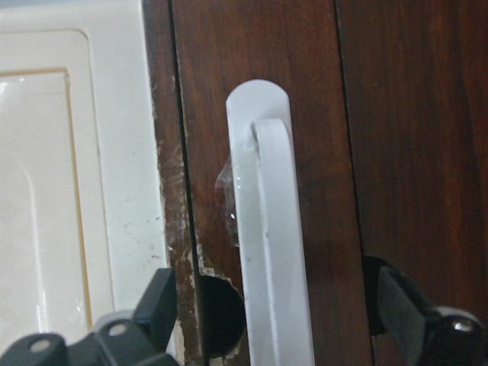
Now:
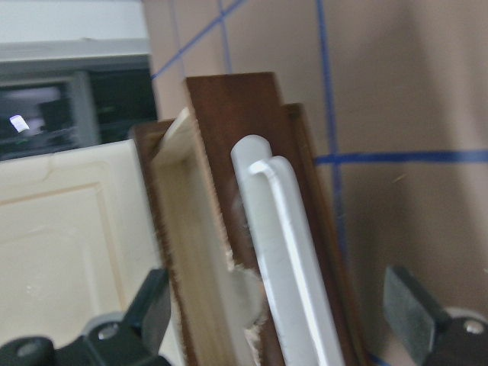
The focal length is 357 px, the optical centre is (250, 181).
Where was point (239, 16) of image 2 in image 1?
out of view
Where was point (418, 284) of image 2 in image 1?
on the gripper
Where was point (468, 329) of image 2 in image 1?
on the gripper
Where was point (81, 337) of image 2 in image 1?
on the gripper
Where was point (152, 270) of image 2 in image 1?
on the gripper
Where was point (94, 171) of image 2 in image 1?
[25, 39]
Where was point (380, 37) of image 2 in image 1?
out of view
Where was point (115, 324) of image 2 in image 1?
on the gripper
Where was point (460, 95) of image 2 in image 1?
out of view
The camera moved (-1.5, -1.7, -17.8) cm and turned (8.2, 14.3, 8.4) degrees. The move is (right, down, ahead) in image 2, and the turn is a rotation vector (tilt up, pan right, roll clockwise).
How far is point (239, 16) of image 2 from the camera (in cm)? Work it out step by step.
Match in image 1: out of view, so can't triangulate
Depth ≈ 59.1 cm
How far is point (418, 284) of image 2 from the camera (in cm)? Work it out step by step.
Match in image 1: it moves with the camera, so can't triangulate
Depth ≈ 12.5 cm
